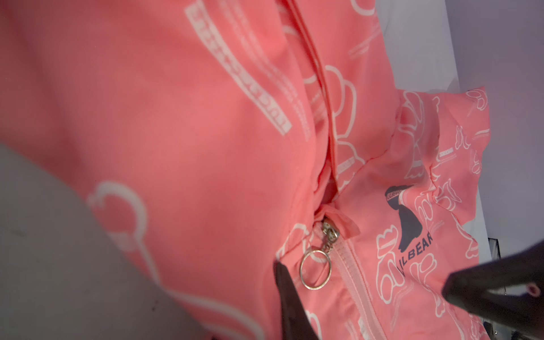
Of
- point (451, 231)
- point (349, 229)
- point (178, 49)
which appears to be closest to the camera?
point (178, 49)

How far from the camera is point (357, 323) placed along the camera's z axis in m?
0.121

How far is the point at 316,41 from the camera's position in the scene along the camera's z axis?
0.321 feet

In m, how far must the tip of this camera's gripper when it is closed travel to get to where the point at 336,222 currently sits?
0.053

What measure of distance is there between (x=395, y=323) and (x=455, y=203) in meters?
0.187

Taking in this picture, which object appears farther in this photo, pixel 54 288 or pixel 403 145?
pixel 403 145

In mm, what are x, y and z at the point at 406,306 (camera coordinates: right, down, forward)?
(109, 103, 151)

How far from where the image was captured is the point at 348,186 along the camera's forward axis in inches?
5.42

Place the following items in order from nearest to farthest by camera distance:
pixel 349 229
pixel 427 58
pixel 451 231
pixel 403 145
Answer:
pixel 349 229 < pixel 403 145 < pixel 451 231 < pixel 427 58

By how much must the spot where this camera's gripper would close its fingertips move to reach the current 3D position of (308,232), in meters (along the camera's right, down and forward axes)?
(0.023, -0.014, 0.019)

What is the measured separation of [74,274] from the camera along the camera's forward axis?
0.063 meters

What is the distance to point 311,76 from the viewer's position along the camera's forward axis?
103 mm

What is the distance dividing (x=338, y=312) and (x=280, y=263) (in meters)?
0.060

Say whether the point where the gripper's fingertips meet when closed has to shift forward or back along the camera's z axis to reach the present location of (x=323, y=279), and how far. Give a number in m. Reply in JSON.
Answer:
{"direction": "forward", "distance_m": 0.021}

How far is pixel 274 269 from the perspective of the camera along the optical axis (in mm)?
87

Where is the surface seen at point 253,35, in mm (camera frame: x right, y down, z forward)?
(-6, -45, 69)

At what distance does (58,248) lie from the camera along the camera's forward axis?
61mm

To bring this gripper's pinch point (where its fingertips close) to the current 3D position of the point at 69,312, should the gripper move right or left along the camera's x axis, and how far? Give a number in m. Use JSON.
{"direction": "left", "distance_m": 0.065}

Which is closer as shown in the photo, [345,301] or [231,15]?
[231,15]

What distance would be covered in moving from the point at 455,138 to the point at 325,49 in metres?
0.245

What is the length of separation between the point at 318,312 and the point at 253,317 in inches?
2.26

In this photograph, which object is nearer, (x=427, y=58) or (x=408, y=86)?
(x=408, y=86)

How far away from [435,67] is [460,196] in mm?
174

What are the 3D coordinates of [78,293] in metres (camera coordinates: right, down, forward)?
(-0.063, 0.039, 0.063)

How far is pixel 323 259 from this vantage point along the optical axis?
0.390 feet

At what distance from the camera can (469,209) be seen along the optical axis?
25.7cm

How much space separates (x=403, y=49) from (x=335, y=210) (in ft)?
0.685
